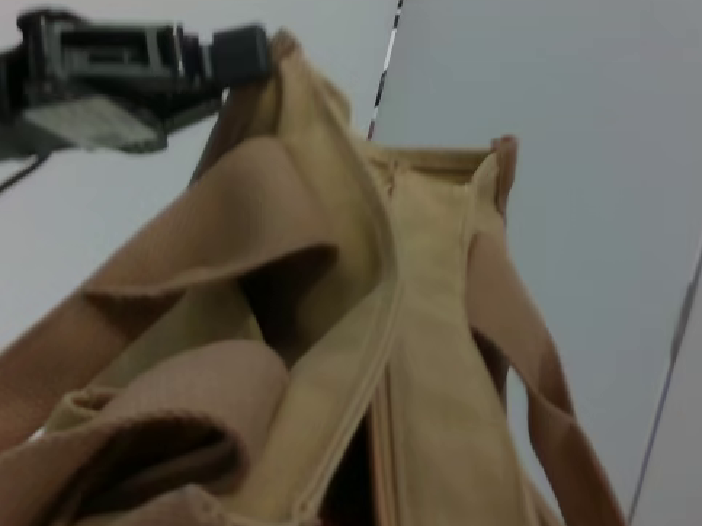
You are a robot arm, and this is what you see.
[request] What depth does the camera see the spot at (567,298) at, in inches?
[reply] The depth is 25.0 in.
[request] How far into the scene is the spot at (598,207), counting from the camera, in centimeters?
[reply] Maybe 62.0 cm.
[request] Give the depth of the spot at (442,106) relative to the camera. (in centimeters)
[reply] That's 78.2 cm.
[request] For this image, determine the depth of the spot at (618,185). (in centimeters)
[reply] The camera is 60.6 cm from the spot at (618,185).
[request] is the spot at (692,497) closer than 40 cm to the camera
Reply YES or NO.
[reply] NO.
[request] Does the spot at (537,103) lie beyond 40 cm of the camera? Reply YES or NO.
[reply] YES.
